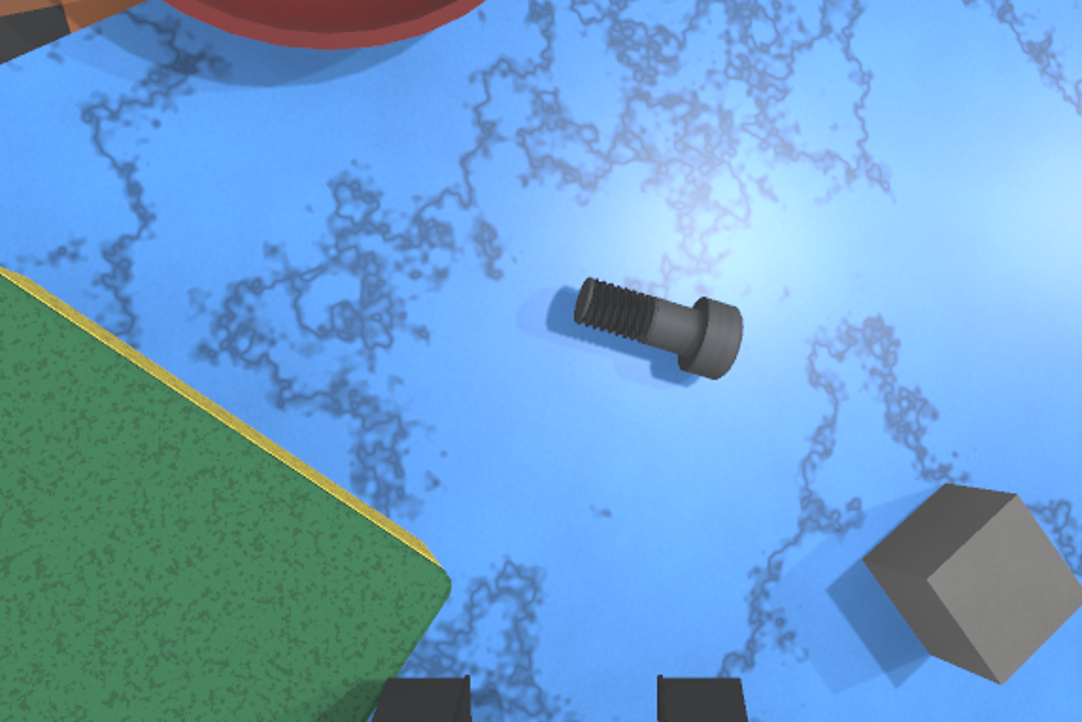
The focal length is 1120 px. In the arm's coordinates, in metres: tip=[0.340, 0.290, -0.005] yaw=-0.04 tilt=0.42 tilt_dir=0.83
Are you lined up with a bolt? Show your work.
Bolt: at (665, 326)
Where the gripper would land: (506, 642)
Offset right in the image ~ 0.030 m
Offset up in the image ~ 0.060 m
Image right, in the arm's axes = (cos(yaw), sin(yaw)) = (cos(-0.04), sin(-0.04)) = (0.999, -0.040)
Image up, in the arm's axes = (-sin(yaw), cos(yaw)) = (0.040, 0.999)
Move = offset right * image right + offset up * image up = 0.030 * (0.999, -0.040) + 0.060 * (0.040, 0.999) = (0.032, 0.059) m
New position = tip + move = (0.340, 0.290) + (0.032, 0.059) = (0.372, 0.349) m
Distance to move = sqrt(0.032**2 + 0.059**2) = 0.067 m
Lined up (within 0.02 m)? 0.067 >= 0.02, so no
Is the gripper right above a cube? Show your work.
Cube: at (977, 579)
Where the gripper would land: (506, 642)
Offset right in the image ~ 0.088 m
Offset up in the image ~ 0.012 m
Image right, in the arm's axes = (cos(yaw), sin(yaw)) = (cos(-0.04), sin(-0.04)) = (0.999, -0.040)
Image up, in the arm's axes = (-sin(yaw), cos(yaw)) = (0.040, 0.999)
Move = offset right * image right + offset up * image up = 0.088 * (0.999, -0.040) + 0.012 * (0.040, 0.999) = (0.088, 0.008) m
New position = tip + move = (0.340, 0.290) + (0.088, 0.008) = (0.428, 0.298) m
Distance to move = sqrt(0.088**2 + 0.008**2) = 0.088 m
Lined up (within 0.02 m)? 0.088 >= 0.02, so no
